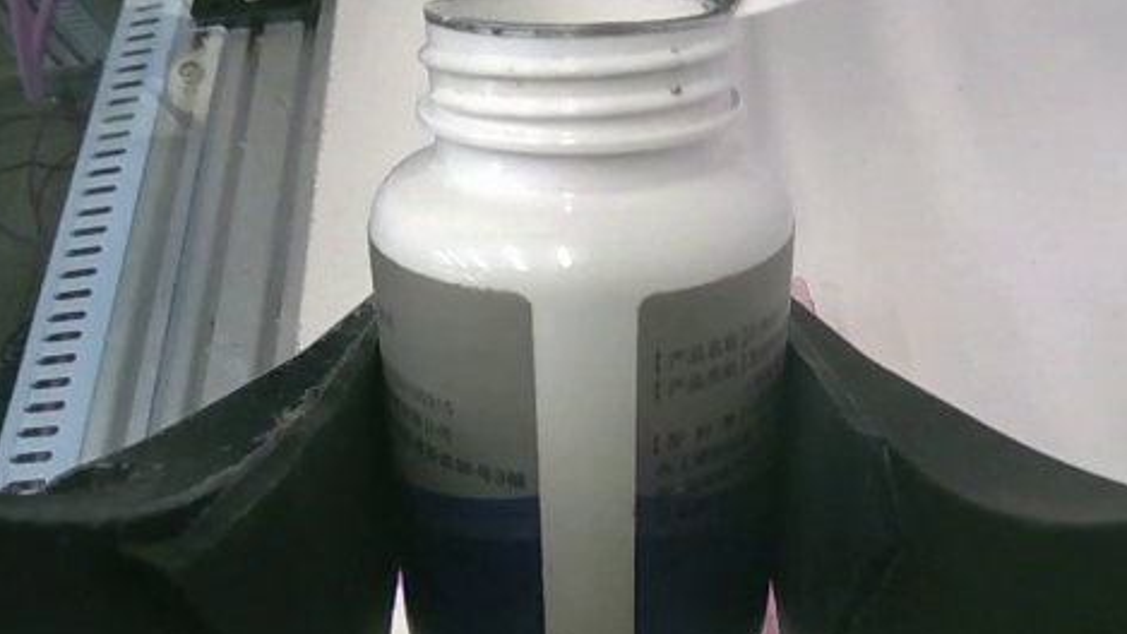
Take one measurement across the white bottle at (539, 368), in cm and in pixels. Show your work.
Actual size ~ 4.5 cm
Endpoints: (388, 368), (782, 368)
Apparent size = 782 - 388 = 394 px
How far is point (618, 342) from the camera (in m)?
0.092
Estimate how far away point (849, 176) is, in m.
0.412
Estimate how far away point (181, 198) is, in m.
0.447
